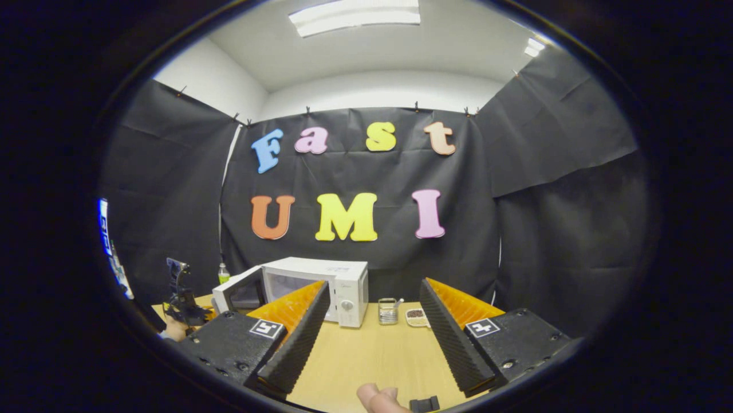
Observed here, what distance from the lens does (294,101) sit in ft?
5.292

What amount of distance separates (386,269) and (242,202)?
104.8cm

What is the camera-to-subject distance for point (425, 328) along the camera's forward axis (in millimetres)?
513

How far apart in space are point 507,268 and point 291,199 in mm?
1367

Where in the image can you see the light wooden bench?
(372, 355)

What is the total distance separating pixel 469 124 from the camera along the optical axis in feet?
3.473

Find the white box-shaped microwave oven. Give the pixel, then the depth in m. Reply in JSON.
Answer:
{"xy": [352, 289], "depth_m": 0.551}

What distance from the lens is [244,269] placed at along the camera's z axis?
0.995m

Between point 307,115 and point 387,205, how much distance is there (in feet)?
3.136

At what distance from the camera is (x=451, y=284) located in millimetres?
903

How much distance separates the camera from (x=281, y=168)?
1086 millimetres

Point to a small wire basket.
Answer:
(388,311)

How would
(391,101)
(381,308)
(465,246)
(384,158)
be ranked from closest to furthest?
1. (381,308)
2. (465,246)
3. (384,158)
4. (391,101)

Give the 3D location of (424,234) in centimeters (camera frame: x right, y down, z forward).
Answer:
(30.8, 14.3, 94.1)

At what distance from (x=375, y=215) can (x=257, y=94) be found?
242.5 centimetres

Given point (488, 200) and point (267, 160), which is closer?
point (488, 200)

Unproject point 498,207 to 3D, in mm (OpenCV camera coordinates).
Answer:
(800, -23, 909)

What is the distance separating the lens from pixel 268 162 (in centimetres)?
109.2

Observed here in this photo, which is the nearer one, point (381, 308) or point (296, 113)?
point (381, 308)

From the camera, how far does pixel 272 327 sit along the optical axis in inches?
2.45
